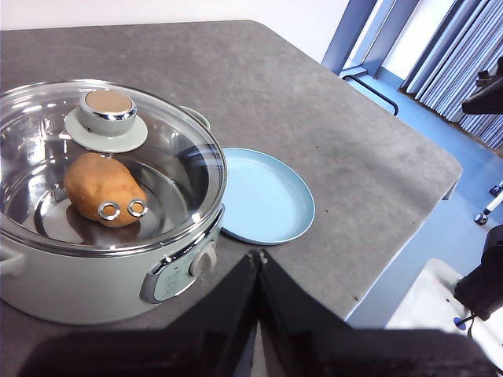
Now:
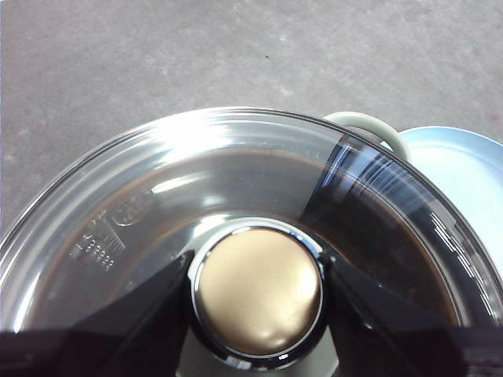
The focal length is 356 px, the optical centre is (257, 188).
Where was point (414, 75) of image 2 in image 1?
[250, 130]
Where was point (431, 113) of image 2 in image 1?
[255, 149]
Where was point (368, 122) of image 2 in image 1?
[193, 113]
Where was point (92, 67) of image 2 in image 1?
[33, 80]
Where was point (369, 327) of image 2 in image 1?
on the gripper
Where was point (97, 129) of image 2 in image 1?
hidden
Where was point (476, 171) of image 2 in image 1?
[271, 178]
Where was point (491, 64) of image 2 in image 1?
[297, 134]
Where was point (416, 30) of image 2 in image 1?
[258, 109]
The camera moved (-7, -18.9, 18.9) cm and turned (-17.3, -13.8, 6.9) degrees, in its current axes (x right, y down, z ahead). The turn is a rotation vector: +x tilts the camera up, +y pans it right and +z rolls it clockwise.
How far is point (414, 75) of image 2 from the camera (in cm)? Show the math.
Same point in image 1: (250, 130)
Lens distortion: small
With the camera's turn undone = (250, 130) rotated by (17.3, 13.8, -6.9) degrees = (326, 3)
Disparity in x = 326 - 414 = -88 px
Pixels from centre = 326 - 257 = 69 px
Depth = (focal length * move right - pixels from centre * move ahead) / disparity = (356 * (-7) - 69 * 18.9) / (-88) = (-2492 - 1304.1) / (-88) = -3796.1 / (-88) = 43.1 cm
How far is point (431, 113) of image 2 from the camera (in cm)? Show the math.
Same point in image 1: (255, 149)
Lens distortion: small
With the camera's turn undone = (255, 149) rotated by (17.3, 13.8, -6.9) degrees = (334, 25)
Disparity in x = 334 - 431 = -97 px
Pixels from centre = 334 - 257 = 77 px
Depth = (focal length * move right - pixels from centre * move ahead) / disparity = (356 * (-7) - 77 * 18.9) / (-97) = (-2492 - 1455.3) / (-97) = -3947.3 / (-97) = 40.7 cm
